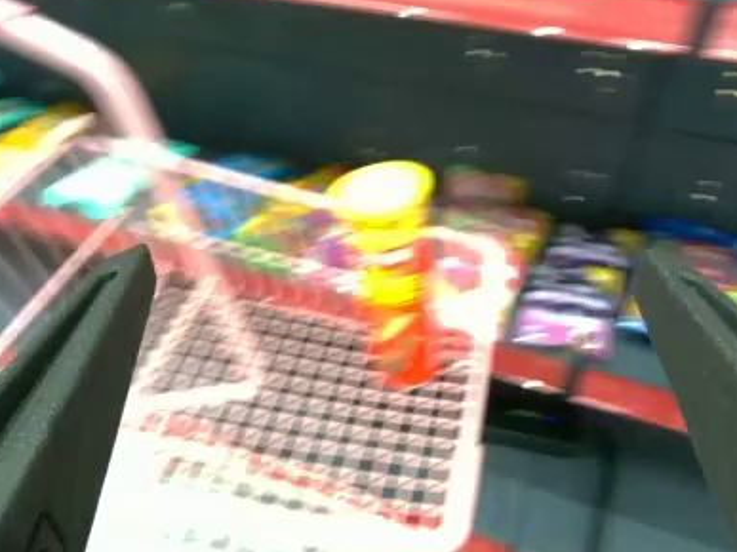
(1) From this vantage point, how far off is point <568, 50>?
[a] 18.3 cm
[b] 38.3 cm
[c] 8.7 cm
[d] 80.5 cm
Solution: [d]
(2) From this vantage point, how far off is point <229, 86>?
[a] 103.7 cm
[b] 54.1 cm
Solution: [a]
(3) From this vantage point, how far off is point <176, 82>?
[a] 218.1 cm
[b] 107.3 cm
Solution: [b]
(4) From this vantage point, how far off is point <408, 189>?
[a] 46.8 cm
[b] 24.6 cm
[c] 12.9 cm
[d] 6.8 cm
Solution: [a]
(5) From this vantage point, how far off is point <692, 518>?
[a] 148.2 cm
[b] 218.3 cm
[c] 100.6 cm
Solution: [c]
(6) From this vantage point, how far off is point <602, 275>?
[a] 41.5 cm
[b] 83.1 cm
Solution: [b]
